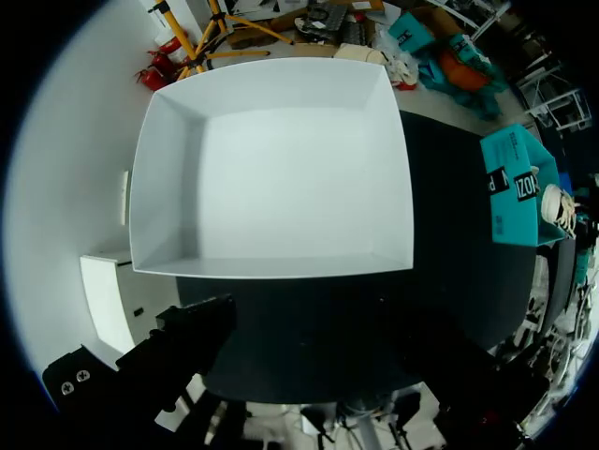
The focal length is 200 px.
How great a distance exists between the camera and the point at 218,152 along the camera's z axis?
0.34 metres

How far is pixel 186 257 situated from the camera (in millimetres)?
342

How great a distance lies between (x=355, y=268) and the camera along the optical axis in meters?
0.24

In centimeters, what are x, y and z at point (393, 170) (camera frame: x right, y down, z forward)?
(12.0, -8.1, 24.1)

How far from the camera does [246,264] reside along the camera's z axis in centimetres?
28.2

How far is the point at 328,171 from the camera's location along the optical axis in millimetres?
342

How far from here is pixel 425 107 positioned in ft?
3.55

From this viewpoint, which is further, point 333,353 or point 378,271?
point 333,353

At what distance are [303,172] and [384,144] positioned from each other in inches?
5.82

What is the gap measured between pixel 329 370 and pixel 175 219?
0.45 meters

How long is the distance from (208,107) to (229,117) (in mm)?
53

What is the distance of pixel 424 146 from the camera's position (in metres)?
0.35

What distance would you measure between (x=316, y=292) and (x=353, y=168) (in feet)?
0.77

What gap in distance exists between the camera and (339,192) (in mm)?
344

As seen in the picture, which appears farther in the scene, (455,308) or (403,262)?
(455,308)

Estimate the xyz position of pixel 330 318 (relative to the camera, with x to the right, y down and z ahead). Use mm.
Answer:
(49, 166, 347)

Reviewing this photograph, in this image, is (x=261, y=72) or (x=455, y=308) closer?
(x=261, y=72)

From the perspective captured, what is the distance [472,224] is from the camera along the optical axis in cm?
35.0

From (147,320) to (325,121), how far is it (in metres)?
0.89

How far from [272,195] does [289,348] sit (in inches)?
11.76

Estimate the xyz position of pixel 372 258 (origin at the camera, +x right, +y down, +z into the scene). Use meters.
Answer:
(0.108, 0.044, 0.300)
